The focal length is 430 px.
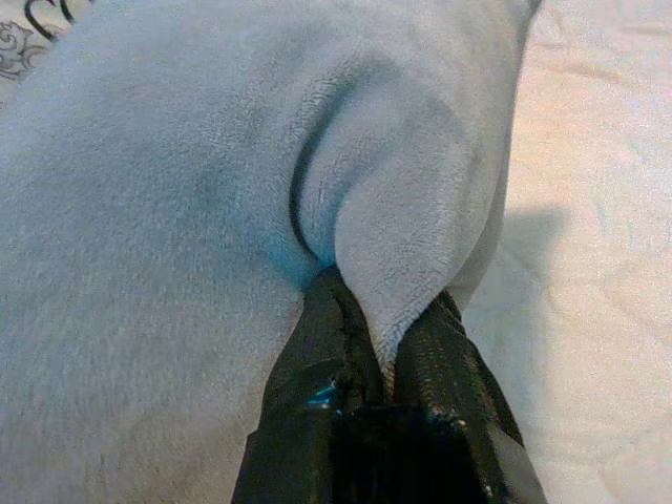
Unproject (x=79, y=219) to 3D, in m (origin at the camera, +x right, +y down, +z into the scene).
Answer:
(-0.050, -0.006, 0.083)

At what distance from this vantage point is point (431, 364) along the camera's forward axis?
0.211 ft

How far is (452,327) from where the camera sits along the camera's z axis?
0.228 ft

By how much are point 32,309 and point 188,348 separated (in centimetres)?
2.8

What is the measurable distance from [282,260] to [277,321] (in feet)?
0.04

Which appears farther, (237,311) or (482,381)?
(237,311)

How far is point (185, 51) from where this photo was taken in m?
0.10

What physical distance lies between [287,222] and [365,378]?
0.132 feet

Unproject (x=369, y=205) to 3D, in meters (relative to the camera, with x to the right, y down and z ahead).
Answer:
(0.007, -0.009, 0.086)

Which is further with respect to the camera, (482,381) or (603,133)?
(603,133)

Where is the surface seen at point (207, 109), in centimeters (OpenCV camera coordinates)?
(-2.8, -3.0, 9.3)

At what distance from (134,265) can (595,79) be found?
635 millimetres

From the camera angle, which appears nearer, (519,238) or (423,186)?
(423,186)

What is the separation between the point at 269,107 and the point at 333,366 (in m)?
0.06

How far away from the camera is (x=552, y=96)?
54.8cm

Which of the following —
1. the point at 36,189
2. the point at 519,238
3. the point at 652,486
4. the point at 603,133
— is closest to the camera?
the point at 36,189

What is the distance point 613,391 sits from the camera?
256 millimetres

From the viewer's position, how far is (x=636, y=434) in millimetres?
235

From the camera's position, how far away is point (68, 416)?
7.3 centimetres

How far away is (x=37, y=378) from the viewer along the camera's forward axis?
0.07 m

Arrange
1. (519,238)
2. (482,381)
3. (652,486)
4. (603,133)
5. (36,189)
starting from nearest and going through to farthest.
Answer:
1. (482,381)
2. (36,189)
3. (652,486)
4. (519,238)
5. (603,133)

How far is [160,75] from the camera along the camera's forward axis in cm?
9.7

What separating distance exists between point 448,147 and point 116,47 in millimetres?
82
